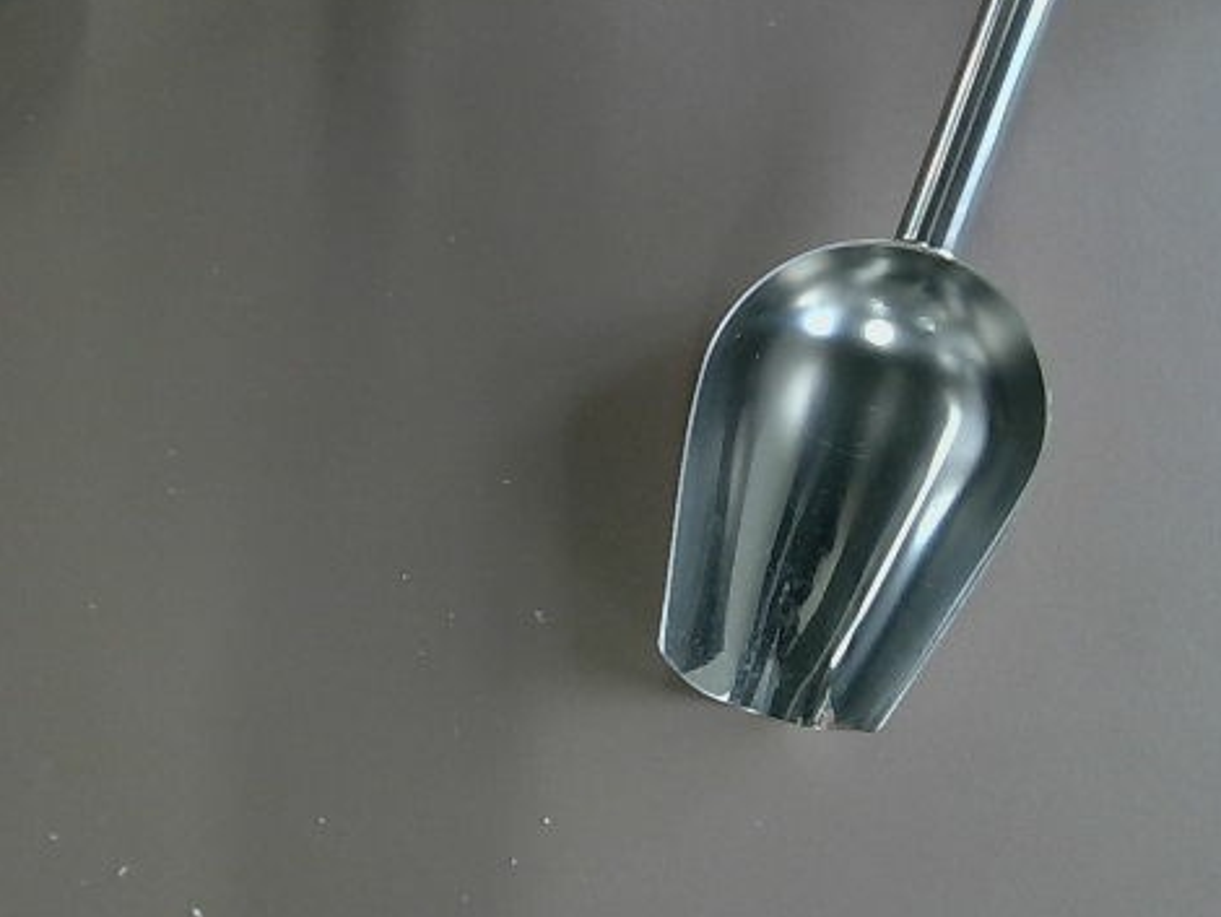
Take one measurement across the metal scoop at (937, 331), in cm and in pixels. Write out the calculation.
Real size ~ 7.7 cm
Opposite edges: (790, 257), (1043, 384)
Apparent size = sqrt((1043 - 790)**2 + (384 - 257)**2) = 283 px
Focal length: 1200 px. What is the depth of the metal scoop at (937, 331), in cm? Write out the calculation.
Depth = focal length * real size / apparent size = 1200 * 7.7 / 283 = 32.7 cm
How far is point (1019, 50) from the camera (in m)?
0.317
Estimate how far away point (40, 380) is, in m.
0.376
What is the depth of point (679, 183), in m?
0.372
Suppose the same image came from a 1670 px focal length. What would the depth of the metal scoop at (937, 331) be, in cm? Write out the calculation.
Depth = focal length * real size / apparent size = 1670 * 7.7 / 283 = 45.4 cm
